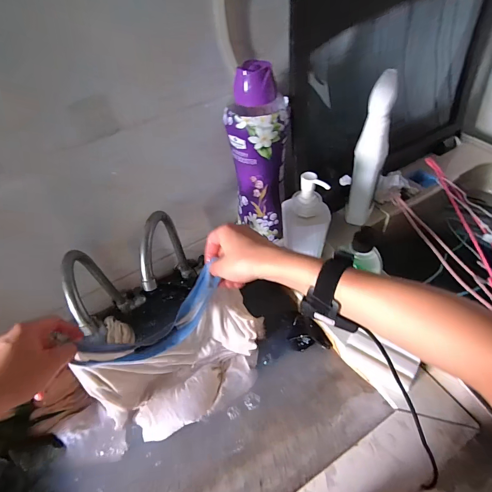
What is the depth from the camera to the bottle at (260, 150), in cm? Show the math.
Edge pixels: (259, 59), (259, 233)
Real size parallel to the image plane ≈ 32.2 cm
Size in pixels = 233 − 59 = 174 px
Focal length ≈ 320 px
Depth = focal length × real size / size in pixels = 320 × 32.2 / 174 = 59.2 cm
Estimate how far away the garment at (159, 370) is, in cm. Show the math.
Edge pixels: (113, 420), (262, 320)
Real size parallel to the image plane ≈ 28.3 cm
Size in pixels = √((262 − 113)² + (420 − 320)²) = 179 px
Depth = focal length × real size / size in pixels = 320 × 28.3 / 179 = 50.6 cm
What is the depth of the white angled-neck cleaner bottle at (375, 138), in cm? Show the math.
Edge pixels: (394, 68), (350, 224)
Real size parallel to the image plane ≈ 28.6 cm
Size in pixels = √((394 − 350)² + (224 − 68)²) = 162 px
Depth = focal length × real size / size in pixels = 320 × 28.6 / 162 = 56.5 cm
